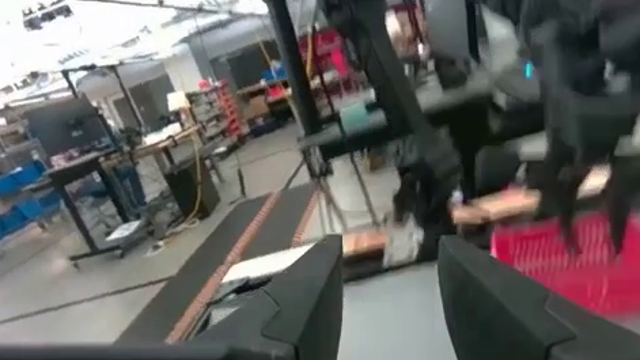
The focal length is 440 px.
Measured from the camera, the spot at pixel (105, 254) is 3.92 m away.
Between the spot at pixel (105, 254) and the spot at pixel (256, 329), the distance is 4.32 m.
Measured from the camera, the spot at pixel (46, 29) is 4.45 m away.
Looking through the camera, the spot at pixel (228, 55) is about 5.10 m away.
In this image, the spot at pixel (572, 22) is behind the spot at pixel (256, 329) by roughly 0.30 m.
